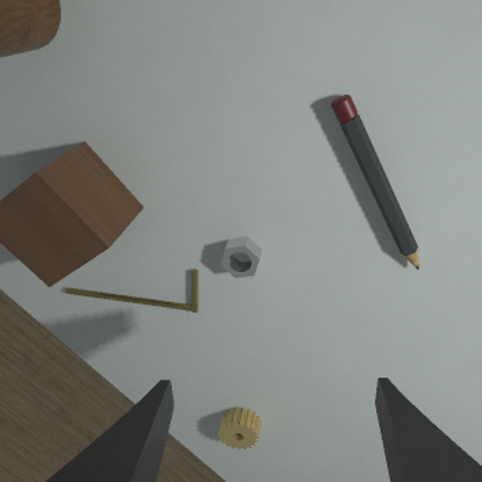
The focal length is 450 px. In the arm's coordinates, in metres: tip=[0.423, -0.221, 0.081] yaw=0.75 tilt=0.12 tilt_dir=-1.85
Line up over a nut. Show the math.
Nut: at (240, 266)
Where the gripper would land: (296, 254)
Gap right in the image ≈ -0.031 m
Gap up in the image ≈ -0.007 m
Image right, in the arm's axes = (cos(yaw), sin(yaw)) = (cos(0.75), sin(0.75)) = (0.732, 0.682)
Image up, in the arm's axes = (-sin(yaw), cos(yaw)) = (-0.682, 0.732)
Move = gap right · image right + gap up · image up = -0.031 · (0.732, 0.682) + (-0.007) · (-0.682, 0.732) = (-0.018, -0.026) m
Goal = tip + move = (0.423, -0.221) + (-0.018, -0.026) = (0.405, -0.247) m
Distance to move = √((-0.018)² + (-0.026)²) = 0.032 m
Lined up before the move (within 0.02 m)? 0.032 ≥ 0.02, so no
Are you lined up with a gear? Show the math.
Gear: at (240, 428)
Where the gripper would land: (296, 254)
Gap right in the image ≈ -0.036 m
Gap up in the image ≈ -0.133 m
Image right, in the arm's axes = (cos(yaw), sin(yaw)) = (cos(0.75), sin(0.75)) = (0.732, 0.682)
Image up, in the arm's axes = (-sin(yaw), cos(yaw)) = (-0.682, 0.732)
Move = gap right · image right + gap up · image up = -0.036 · (0.732, 0.682) + (-0.133) · (-0.682, 0.732) = (0.064, -0.122) m
Goal = tip + move = (0.423, -0.221) + (0.064, -0.122) = (0.487, -0.343) m
Distance to move = √(0.064² + (-0.122)²) = 0.138 m
Lined up (within 0.02 m)? 0.138 ≥ 0.02, so no
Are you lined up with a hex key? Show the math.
Hex key: at (148, 301)
Where the gripper would land: (296, 254)
Gap right in the image ≈ -0.089 m
Gap up in the image ≈ -0.036 m
Image right, in the arm's axes = (cos(yaw), sin(yaw)) = (cos(0.75), sin(0.75)) = (0.732, 0.682)
Image up, in the arm's axes = (-sin(yaw), cos(yaw)) = (-0.682, 0.732)
Move = gap right · image right + gap up · image up = -0.089 · (0.732, 0.682) + (-0.036) · (-0.682, 0.732) = (-0.041, -0.087) m
Goal = tip + move = (0.423, -0.221) + (-0.041, -0.087) = (0.382, -0.308) m
Distance to move = √((-0.041)² + (-0.087)²) = 0.096 m
Lined up (within 0.02 m)? 0.096 ≥ 0.02, so no
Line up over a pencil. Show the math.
Pencil: at (375, 176)
Where the gripper would land: (296, 254)
Gap right in the image ≈ 0.039 m
Gap up in the image ≈ 0.050 m
Image right, in the arm's axes = (cos(yaw), sin(yaw)) = (cos(0.75), sin(0.75)) = (0.732, 0.682)
Image up, in the arm's axes = (-sin(yaw), cos(yaw)) = (-0.682, 0.732)
Move = gap right · image right + gap up · image up = 0.039 · (0.732, 0.682) + 0.050 · (-0.682, 0.732) = (-0.006, 0.063) m
Goal = tip + move = (0.423, -0.221) + (-0.006, 0.063) = (0.417, -0.158) m
Distance to move = √((-0.006)² + 0.063²) = 0.063 m
Lined up before the move (within 0.02 m)? 0.063 ≥ 0.02, so no
